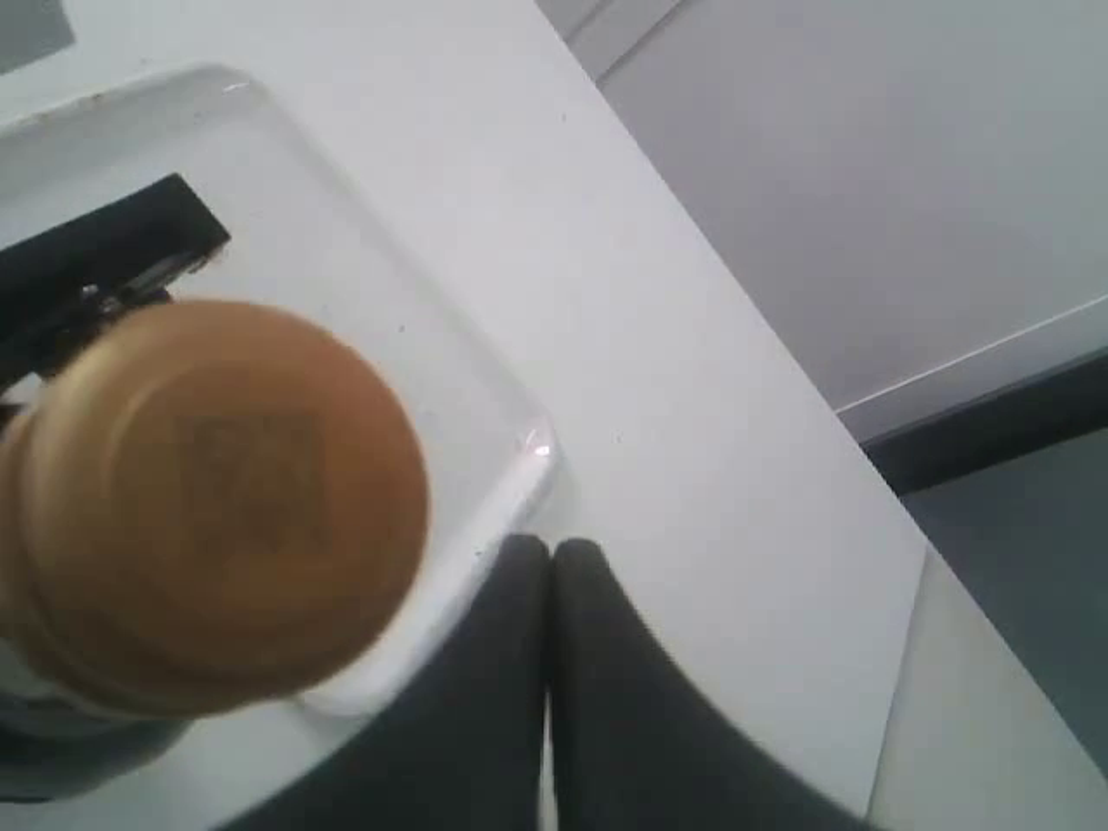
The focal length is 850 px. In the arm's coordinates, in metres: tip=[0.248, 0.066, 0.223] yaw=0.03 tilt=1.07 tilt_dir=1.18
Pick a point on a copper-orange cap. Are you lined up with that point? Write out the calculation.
Copper-orange cap: pixel (295, 546)
Where the gripper would land if lowered straight down: (103, 788)
Error right in the picture ≈ -0.039 m, ignoring height (the point only appears right of the landing spot because of the viewpoint)
Error up in the picture ≈ -0.003 m
Picture right, in the arm's axes = (cos(yaw), sin(yaw)) = (cos(0.03), sin(0.03)) = (1.000, 0.030)
Picture up, in the arm's axes = (-sin(yaw), cos(yaw)) = (-0.030, 1.000)
Move = error right × picture right + error up × picture up = -0.039 × (1.000, 0.030) + (-0.003) × (-0.030, 1.000) = (-0.039, -0.004) m
New position = tip + move = (0.248, 0.066) + (-0.039, -0.004) = (0.209, 0.062) m
Distance to move = √((-0.039)² + (-0.004)²) = 0.039 m
Lined up (within 0.02 m)? 0.039 ≥ 0.02, so no
